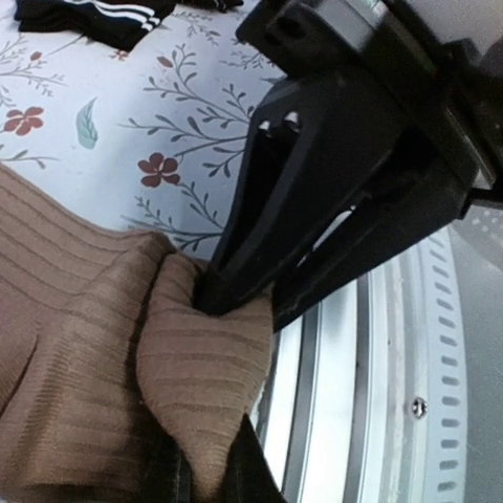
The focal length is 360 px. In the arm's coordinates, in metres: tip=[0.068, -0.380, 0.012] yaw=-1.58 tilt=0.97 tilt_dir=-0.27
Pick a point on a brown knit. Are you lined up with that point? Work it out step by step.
Brown knit: at (14, 313)
Where the gripper would land if it went straight down: (195, 426)
Offset right in the picture ~ -0.058 m
Offset up in the picture ~ 0.028 m
Picture right, in the arm's axes = (cos(yaw), sin(yaw)) = (cos(-1.58), sin(-1.58)) = (-0.009, -1.000)
Picture up, in the arm's axes = (-sin(yaw), cos(yaw)) = (1.000, -0.009)
Move = offset right * picture right + offset up * picture up = -0.058 * (-0.009, -1.000) + 0.028 * (1.000, -0.009) = (0.029, 0.058) m
New position = tip + move = (0.068, -0.380) + (0.029, 0.058) = (0.097, -0.322) m
Distance to move = sqrt(0.029**2 + 0.058**2) = 0.065 m
Lined up (within 0.02 m)? 0.065 >= 0.02, so no
